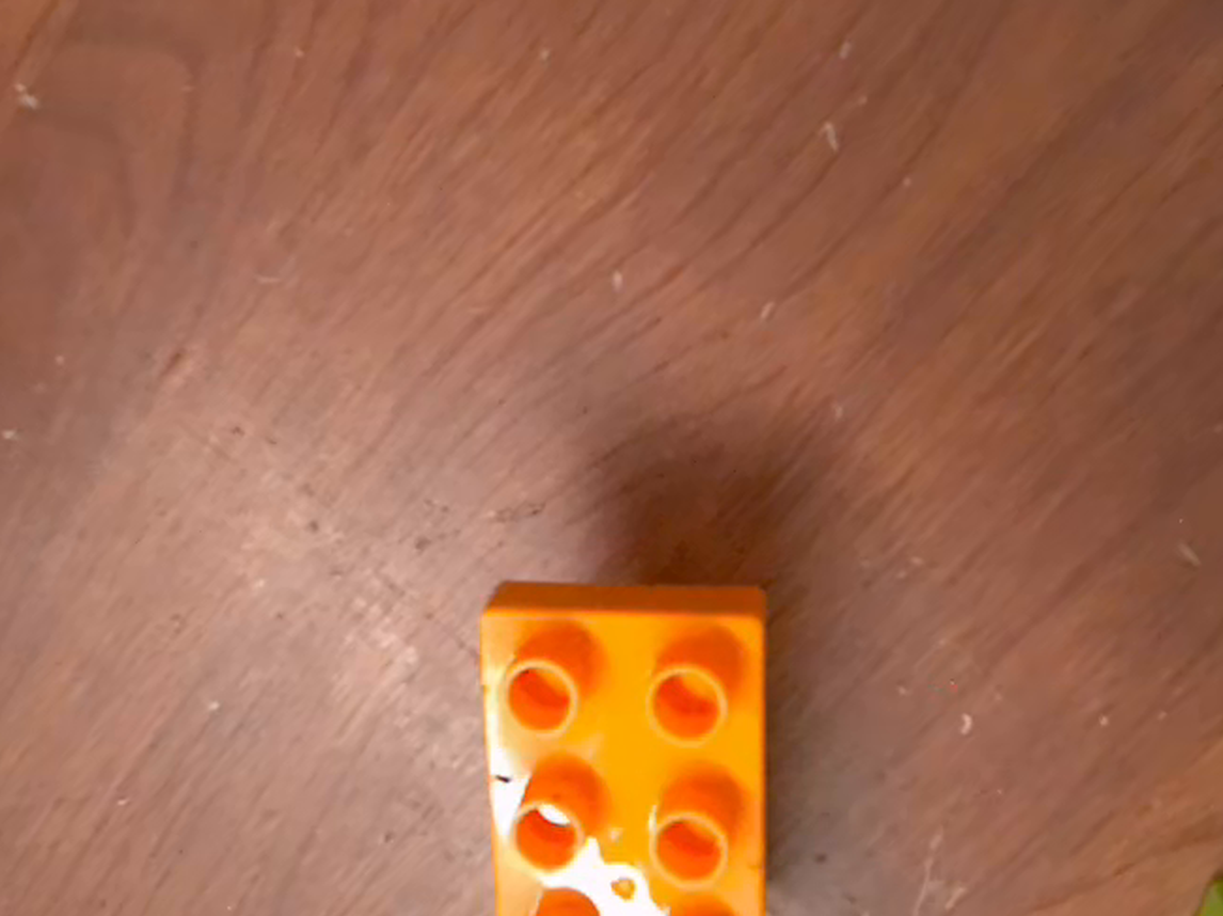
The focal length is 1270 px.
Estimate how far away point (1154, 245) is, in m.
0.147
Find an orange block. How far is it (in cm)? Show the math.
Location: (618, 672)
Edge pixels: (495, 866), (762, 866)
Span in pixels = 762 - 495 = 267 px
True span ≈ 3.1 cm
Distance from the camera = focal length * true span / span in pixels = 1270 * 3.1 / 267 = 14.7 cm
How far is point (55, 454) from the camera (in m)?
0.192
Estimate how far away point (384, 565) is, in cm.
18.2
